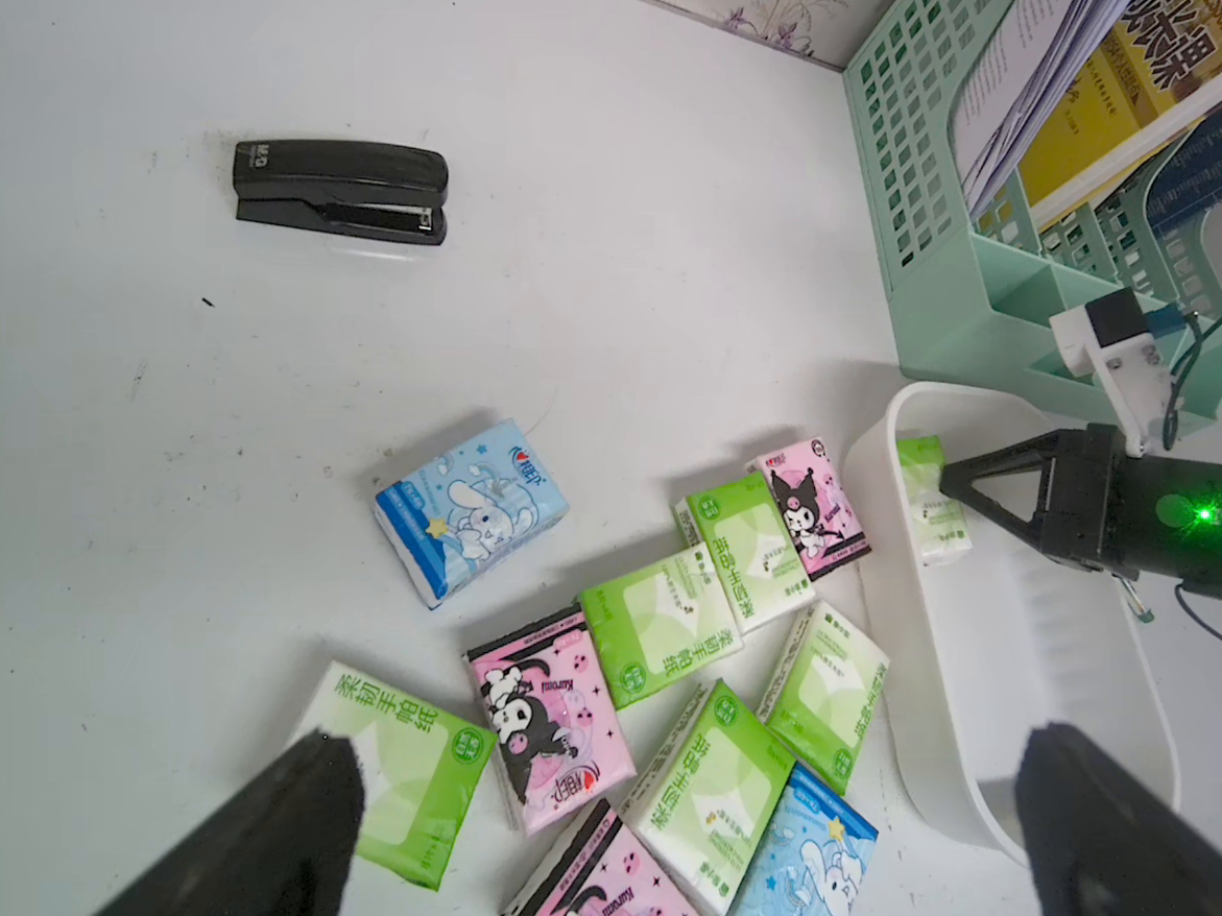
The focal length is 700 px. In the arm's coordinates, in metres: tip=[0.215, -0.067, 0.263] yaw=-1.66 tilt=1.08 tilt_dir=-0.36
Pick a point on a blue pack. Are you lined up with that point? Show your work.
Blue pack: pixel (800, 891)
Going straight down, the gripper lands at: (434, 800)
Gap right in the picture ≈ 0.164 m
Gap up in the picture ≈ -0.033 m
Picture right, in the arm's axes = (cos(yaw), sin(yaw)) = (cos(-1.66), sin(-1.66)) = (-0.089, -0.996)
Picture up, in the arm's axes = (-sin(yaw), cos(yaw)) = (0.996, -0.089)
Move = gap right × picture right + gap up × picture up = 0.164 × (-0.089, -0.996) + (-0.033) × (0.996, -0.089) = (-0.047, -0.160) m
New position = tip + move = (0.215, -0.067) + (-0.047, -0.160) = (0.168, -0.227) m
Distance to move = √((-0.047)² + (-0.160)²) = 0.167 m
Lined up (within 0.02 m)? 0.167 ≥ 0.02, so no
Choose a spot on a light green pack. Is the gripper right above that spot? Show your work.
Light green pack: pixel (710, 787)
Going straight down, the gripper lands at: (434, 800)
Gap right in the picture ≈ 0.118 m
Gap up in the picture ≈ 0.005 m
Picture right, in the arm's axes = (cos(yaw), sin(yaw)) = (cos(-1.66), sin(-1.66)) = (-0.089, -0.996)
Picture up, in the arm's axes = (-sin(yaw), cos(yaw)) = (0.996, -0.089)
Move = gap right × picture right + gap up × picture up = 0.118 × (-0.089, -0.996) + 0.005 × (0.996, -0.089) = (-0.006, -0.118) m
New position = tip + move = (0.215, -0.067) + (-0.006, -0.118) = (0.209, -0.185) m
Distance to move = √((-0.006)² + (-0.118)²) = 0.118 m
Lined up (within 0.02 m)? 0.118 ≥ 0.02, so no
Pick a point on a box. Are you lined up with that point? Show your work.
Box: pixel (480, 500)
Going straight down, the gripper lands at: (434, 800)
Gap right in the picture ≈ 0.001 m
Gap up in the picture ≈ 0.116 m
Picture right, in the arm's axes = (cos(yaw), sin(yaw)) = (cos(-1.66), sin(-1.66)) = (-0.089, -0.996)
Picture up, in the arm's axes = (-sin(yaw), cos(yaw)) = (0.996, -0.089)
Move = gap right × picture right + gap up × picture up = 0.001 × (-0.089, -0.996) + 0.116 × (0.996, -0.089) = (0.115, -0.011) m
New position = tip + move = (0.215, -0.067) + (0.115, -0.011) = (0.330, -0.078) m
Distance to move = √(0.115² + (-0.011)²) = 0.116 m
Lined up (within 0.02 m)? 0.116 ≥ 0.02, so no
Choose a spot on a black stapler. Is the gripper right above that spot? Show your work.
Black stapler: pixel (306, 183)
Going straight down, the gripper lands at: (434, 800)
Gap right in the picture ≈ -0.109 m
Gap up in the picture ≈ 0.254 m
Picture right, in the arm's axes = (cos(yaw), sin(yaw)) = (cos(-1.66), sin(-1.66)) = (-0.089, -0.996)
Picture up, in the arm's axes = (-sin(yaw), cos(yaw)) = (0.996, -0.089)
Move = gap right × picture right + gap up × picture up = -0.109 × (-0.089, -0.996) + 0.254 × (0.996, -0.089) = (0.263, 0.086) m
New position = tip + move = (0.215, -0.067) + (0.263, 0.086) = (0.478, 0.019) m
Distance to move = √(0.263² + 0.086²) = 0.277 m
Lined up (within 0.02 m)? 0.277 ≥ 0.02, so no
